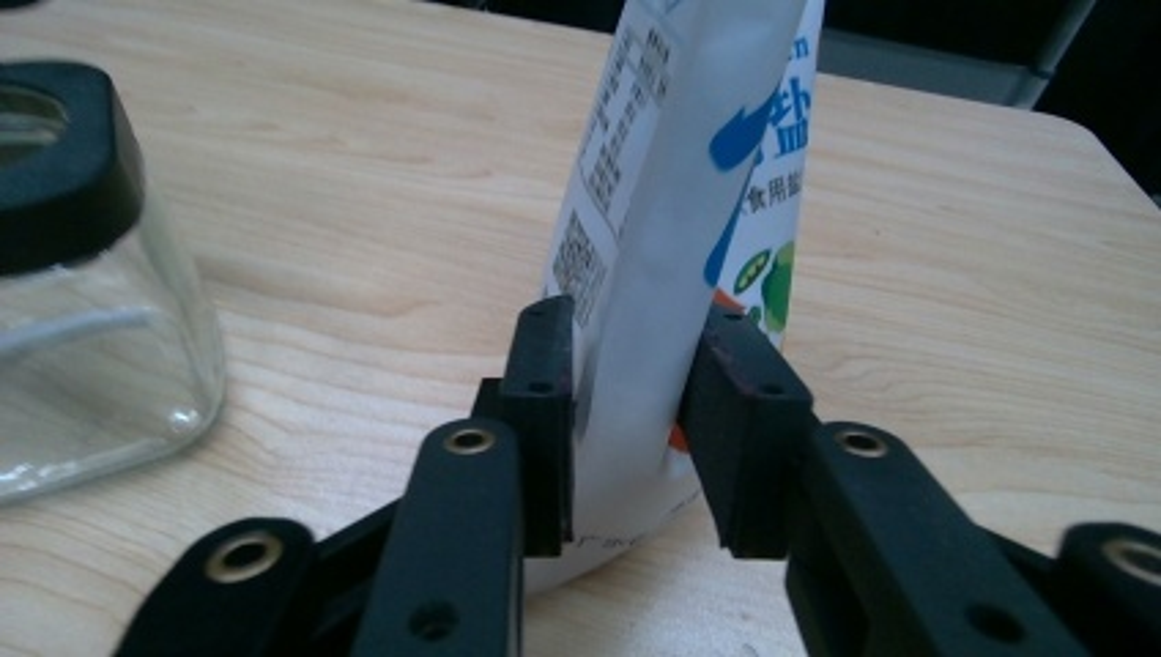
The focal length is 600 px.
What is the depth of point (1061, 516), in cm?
17.2
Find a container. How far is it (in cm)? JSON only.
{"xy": [110, 340], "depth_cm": 18.8}
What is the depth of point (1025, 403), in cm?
20.4
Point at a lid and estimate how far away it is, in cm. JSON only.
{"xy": [69, 154], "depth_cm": 11.9}
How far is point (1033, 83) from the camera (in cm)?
130.7
